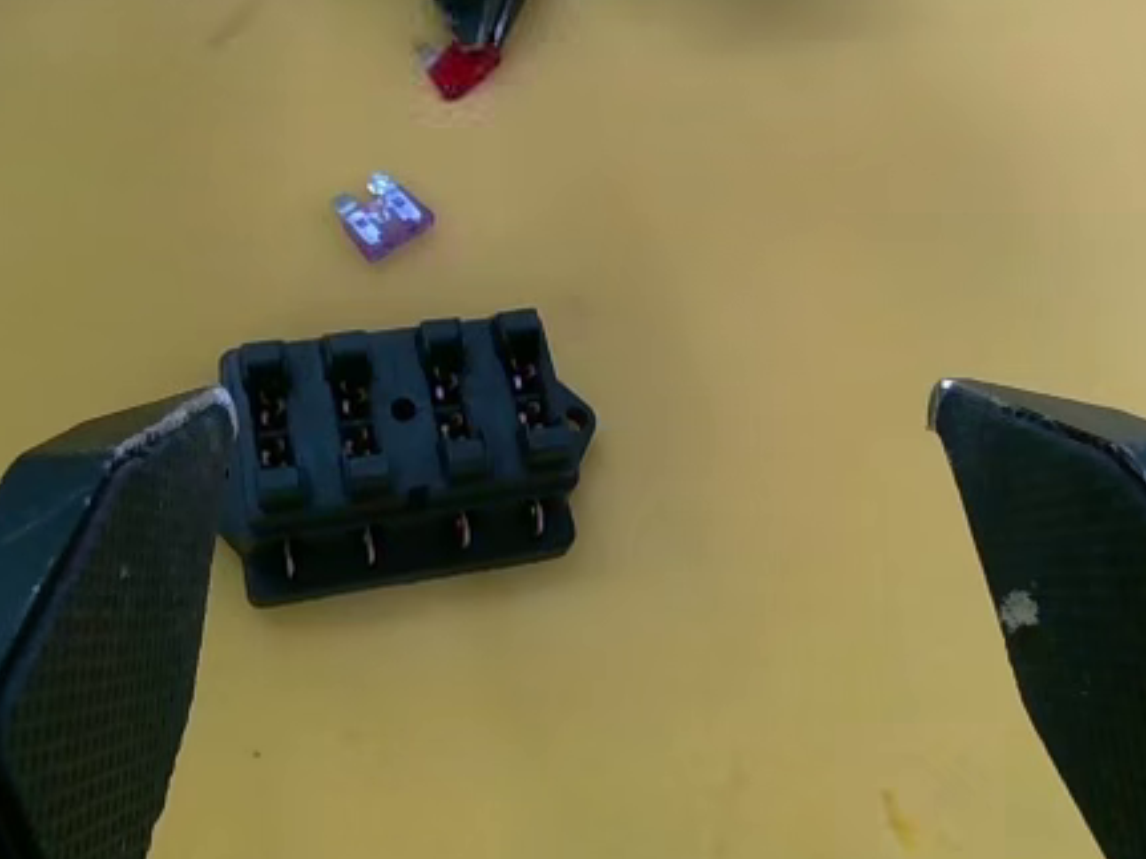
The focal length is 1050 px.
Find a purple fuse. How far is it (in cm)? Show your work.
Location: (392, 219)
Opposite edges: (348, 235), (411, 195)
Size in the image = sqrt((411 - 348)**2 + (235 - 195)**2) = 75 px
True size ~ 1.8 cm
Depth = focal length * true size / size in the image = 1050 * 1.8 / 75 = 25.2 cm
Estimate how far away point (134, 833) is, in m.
0.075
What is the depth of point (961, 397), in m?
0.102
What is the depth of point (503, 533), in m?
0.201
